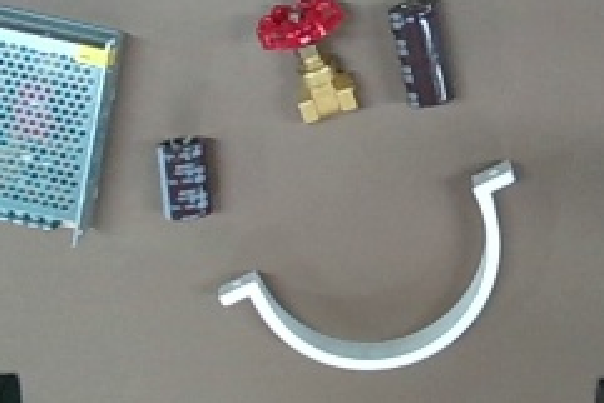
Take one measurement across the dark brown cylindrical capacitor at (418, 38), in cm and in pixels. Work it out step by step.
Real size ≈ 6.4 cm
Opposite edges: (413, 0), (428, 106)
Apparent size = √((428 − 413)² + (106 − 0)²) = 107 px
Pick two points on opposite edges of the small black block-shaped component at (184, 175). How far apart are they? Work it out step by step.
Real size ≈ 4.9 cm
Opposite edges: (183, 139), (186, 219)
Apparent size = √((186 − 183)² + (219 − 139)²) = 80 px
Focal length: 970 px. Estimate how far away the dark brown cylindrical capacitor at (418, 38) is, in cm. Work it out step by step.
Distance = focal length × real size / apparent size = 970 × 6.4 / 107 = 58.0 cm
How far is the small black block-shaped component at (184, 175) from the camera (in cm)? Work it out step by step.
Distance = focal length × real size / apparent size = 970 × 4.9 / 80 = 59.4 cm
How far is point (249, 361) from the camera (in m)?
0.636
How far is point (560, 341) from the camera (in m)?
0.631
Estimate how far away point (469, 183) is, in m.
0.615
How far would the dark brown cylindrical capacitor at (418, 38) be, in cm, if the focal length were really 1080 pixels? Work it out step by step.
Distance = focal length × real size / apparent size = 1080 × 6.4 / 107 = 64.6 cm
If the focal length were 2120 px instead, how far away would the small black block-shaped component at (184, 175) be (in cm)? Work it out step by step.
Distance = focal length × real size / apparent size = 2120 × 4.9 / 80 = 129.8 cm
